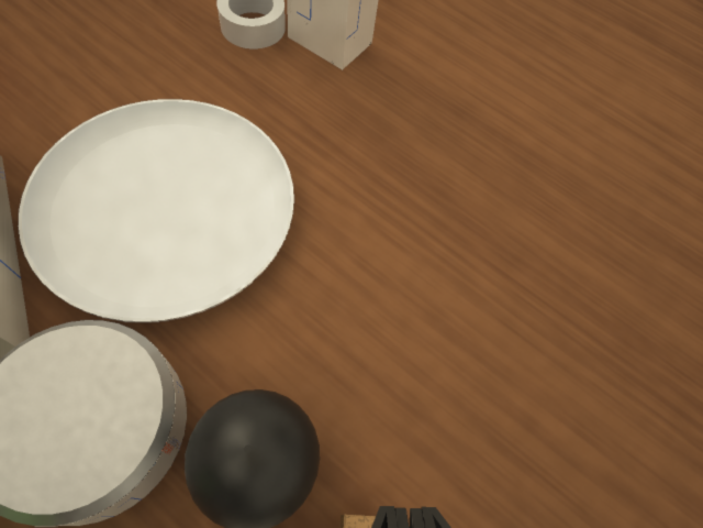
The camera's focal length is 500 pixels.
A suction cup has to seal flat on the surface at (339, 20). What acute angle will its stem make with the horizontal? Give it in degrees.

0

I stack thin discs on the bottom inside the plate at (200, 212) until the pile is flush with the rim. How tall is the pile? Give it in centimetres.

1.0

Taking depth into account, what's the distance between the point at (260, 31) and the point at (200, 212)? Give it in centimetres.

14.8

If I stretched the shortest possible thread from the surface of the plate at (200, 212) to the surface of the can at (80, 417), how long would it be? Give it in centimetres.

0.7

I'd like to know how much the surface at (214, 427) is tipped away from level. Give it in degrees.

37

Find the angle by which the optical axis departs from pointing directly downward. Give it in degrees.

27

